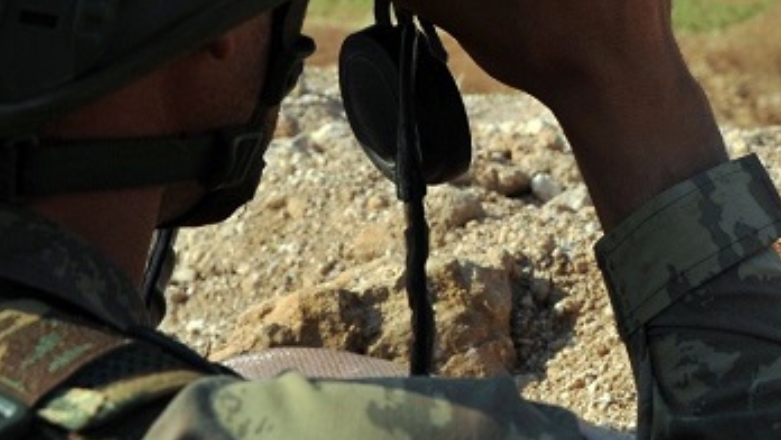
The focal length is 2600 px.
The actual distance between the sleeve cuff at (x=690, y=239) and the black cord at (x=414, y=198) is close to eighteen centimetres.
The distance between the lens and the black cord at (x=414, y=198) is one hundred thirty-nine centimetres.
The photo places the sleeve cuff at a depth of one hundred twenty-eight centimetres.
